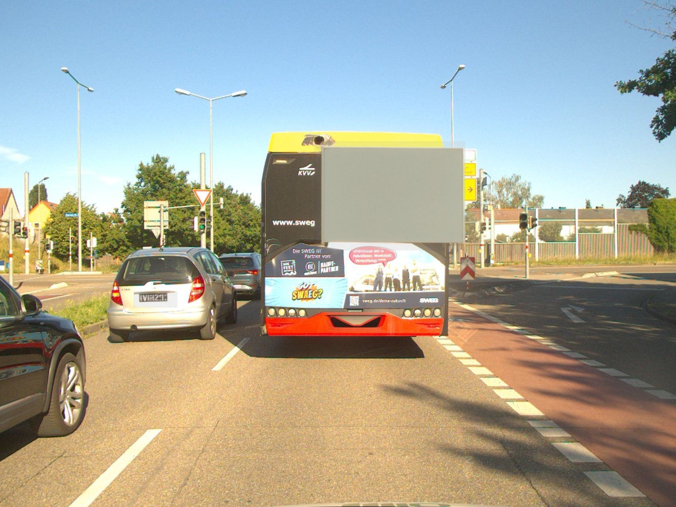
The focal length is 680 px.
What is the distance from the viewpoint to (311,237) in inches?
356

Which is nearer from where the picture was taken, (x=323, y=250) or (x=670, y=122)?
(x=323, y=250)

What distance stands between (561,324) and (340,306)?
7.15m

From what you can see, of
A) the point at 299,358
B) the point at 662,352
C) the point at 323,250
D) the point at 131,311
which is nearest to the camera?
the point at 323,250

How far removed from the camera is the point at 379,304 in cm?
902

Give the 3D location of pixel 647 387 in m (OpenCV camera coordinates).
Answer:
(3.53, 1.46, 7.67)

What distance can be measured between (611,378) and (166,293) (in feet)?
23.1

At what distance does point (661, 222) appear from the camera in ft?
212

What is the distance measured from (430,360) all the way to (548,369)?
1662 mm

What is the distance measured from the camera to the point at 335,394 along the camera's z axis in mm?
8941

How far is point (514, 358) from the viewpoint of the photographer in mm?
9658

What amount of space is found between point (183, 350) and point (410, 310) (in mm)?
4039

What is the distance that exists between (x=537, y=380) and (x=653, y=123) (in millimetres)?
8886

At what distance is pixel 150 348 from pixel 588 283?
2167 cm

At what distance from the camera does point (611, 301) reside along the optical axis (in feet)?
66.5

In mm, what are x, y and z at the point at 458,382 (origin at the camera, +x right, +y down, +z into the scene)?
(1443, 1468, 8110)

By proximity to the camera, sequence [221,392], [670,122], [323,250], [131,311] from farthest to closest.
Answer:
[670,122] > [131,311] > [323,250] > [221,392]

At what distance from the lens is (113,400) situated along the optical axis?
7285 millimetres

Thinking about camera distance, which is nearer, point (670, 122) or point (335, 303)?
point (335, 303)

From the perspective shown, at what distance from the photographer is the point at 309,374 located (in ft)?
27.8

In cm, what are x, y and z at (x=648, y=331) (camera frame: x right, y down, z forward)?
(607, 145, 1317)

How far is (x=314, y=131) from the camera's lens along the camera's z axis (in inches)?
360
